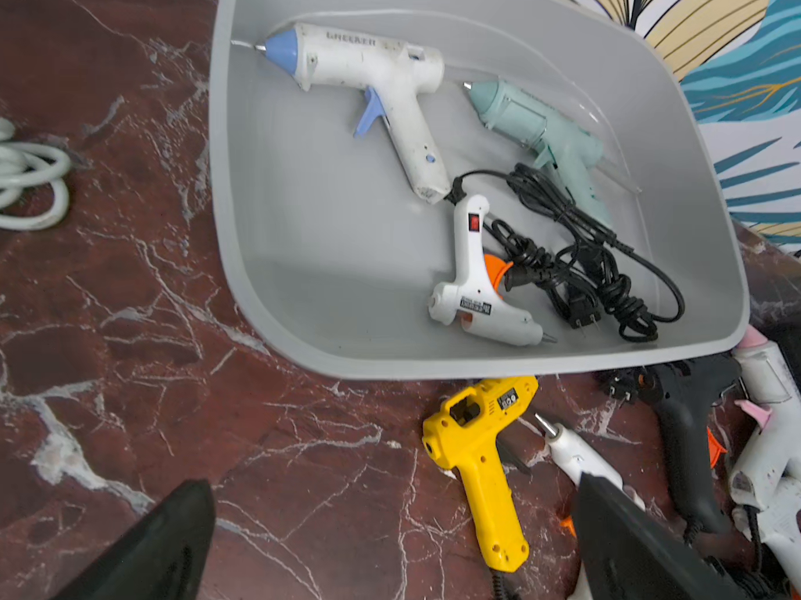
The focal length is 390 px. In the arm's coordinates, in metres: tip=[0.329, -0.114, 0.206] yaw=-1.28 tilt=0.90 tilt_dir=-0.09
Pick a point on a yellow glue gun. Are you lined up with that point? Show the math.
Yellow glue gun: at (482, 470)
Spot straight below the gripper: (271, 449)
Offset right in the picture: about 0.147 m
Offset up in the picture: about -0.016 m
Picture right, in the arm's axes = (cos(yaw), sin(yaw)) = (cos(-1.28), sin(-1.28)) = (0.287, -0.958)
Picture up, in the arm's axes = (-sin(yaw), cos(yaw)) = (0.958, 0.287)
Move = offset right * picture right + offset up * picture up = 0.147 * (0.287, -0.958) + (-0.016) * (0.958, 0.287) = (0.027, -0.145) m
New position = tip + move = (0.329, -0.114) + (0.027, -0.145) = (0.356, -0.259) m
Length of the move = sqrt(0.027^2 + (-0.145)^2) = 0.147 m
Lined up (within 0.02 m)? 0.147 >= 0.02, so no
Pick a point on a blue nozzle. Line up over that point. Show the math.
Blue nozzle: at (282, 50)
Spot straight below the gripper: (271, 449)
Offset right in the picture: about -0.025 m (measured parallel to the ground, though from here the point appears right of the landing spot)
Offset up in the picture: about 0.278 m
Picture right, in the arm's axes = (cos(yaw), sin(yaw)) = (cos(-1.28), sin(-1.28)) = (0.287, -0.958)
Picture up, in the arm's axes = (-sin(yaw), cos(yaw)) = (0.958, 0.287)
Move = offset right * picture right + offset up * picture up = -0.025 * (0.287, -0.958) + 0.278 * (0.958, 0.287) = (0.259, 0.104) m
New position = tip + move = (0.329, -0.114) + (0.259, 0.104) = (0.588, -0.010) m
Length of the move = sqrt(0.259^2 + 0.104^2) = 0.279 m
Lined up before the move (within 0.02 m)? 0.279 >= 0.02, so no
